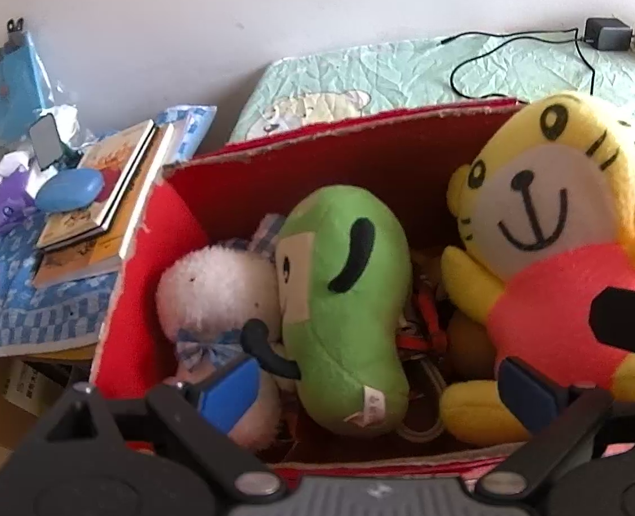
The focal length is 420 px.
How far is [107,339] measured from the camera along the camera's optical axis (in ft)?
0.650

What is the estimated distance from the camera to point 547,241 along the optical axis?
0.160 m

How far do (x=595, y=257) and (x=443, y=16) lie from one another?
513 mm

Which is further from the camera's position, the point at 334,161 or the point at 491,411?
the point at 334,161

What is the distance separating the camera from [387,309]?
20.1 centimetres

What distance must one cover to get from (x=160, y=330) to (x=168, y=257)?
0.162 ft

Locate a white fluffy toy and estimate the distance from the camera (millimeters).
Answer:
(212, 290), 217 millimeters

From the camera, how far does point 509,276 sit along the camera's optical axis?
0.181 m

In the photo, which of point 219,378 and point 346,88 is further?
point 346,88

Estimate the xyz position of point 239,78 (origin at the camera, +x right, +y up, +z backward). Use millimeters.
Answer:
(-138, 296, -648)

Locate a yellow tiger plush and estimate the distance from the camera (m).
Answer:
(556,245), 0.157 m

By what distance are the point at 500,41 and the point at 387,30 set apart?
16.6 centimetres

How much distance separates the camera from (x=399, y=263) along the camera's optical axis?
0.212 metres

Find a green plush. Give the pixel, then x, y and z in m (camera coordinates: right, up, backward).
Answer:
(347,302), at (0.014, -0.020, -0.190)

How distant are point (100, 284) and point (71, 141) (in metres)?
0.401

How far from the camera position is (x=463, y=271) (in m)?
0.208

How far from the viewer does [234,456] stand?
69 mm

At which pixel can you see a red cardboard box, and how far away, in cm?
[314, 150], 25.3 cm

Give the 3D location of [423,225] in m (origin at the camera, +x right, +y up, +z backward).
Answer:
(0.076, 0.024, -0.295)

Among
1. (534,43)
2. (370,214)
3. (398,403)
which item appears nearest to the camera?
(398,403)

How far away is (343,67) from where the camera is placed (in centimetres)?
54.3
